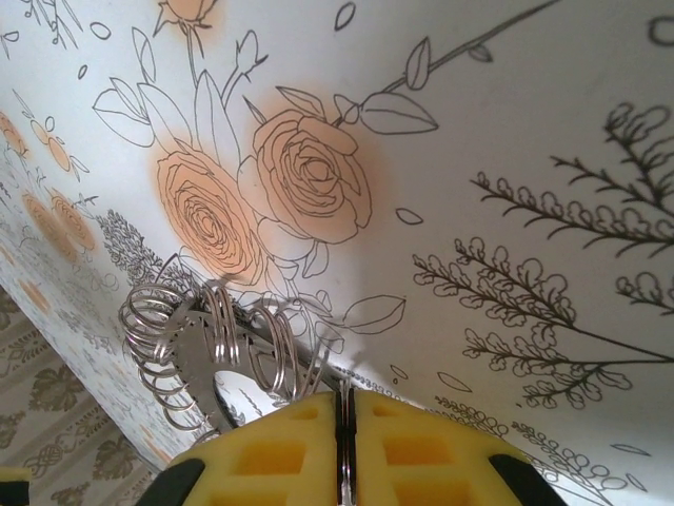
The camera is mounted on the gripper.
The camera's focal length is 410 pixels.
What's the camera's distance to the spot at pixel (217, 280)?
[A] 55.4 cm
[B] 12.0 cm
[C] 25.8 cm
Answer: B
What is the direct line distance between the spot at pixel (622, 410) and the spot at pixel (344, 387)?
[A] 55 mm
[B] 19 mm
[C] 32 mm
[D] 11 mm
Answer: A
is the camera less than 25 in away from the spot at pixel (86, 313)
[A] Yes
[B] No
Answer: A
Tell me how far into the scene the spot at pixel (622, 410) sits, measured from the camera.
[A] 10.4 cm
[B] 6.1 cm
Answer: B
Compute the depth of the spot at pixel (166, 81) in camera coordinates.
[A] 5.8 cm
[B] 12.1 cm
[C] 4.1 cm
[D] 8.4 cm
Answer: D
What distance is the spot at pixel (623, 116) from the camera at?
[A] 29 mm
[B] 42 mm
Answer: B
